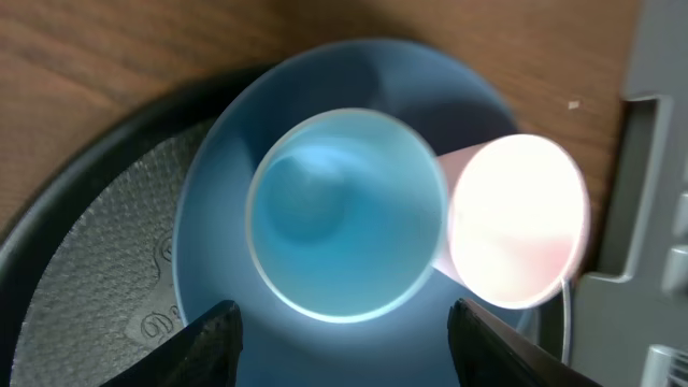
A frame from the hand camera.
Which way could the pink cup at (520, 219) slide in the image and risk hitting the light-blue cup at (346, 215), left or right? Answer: Left
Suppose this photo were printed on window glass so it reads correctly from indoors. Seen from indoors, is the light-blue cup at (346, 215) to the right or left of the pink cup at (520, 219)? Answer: Left
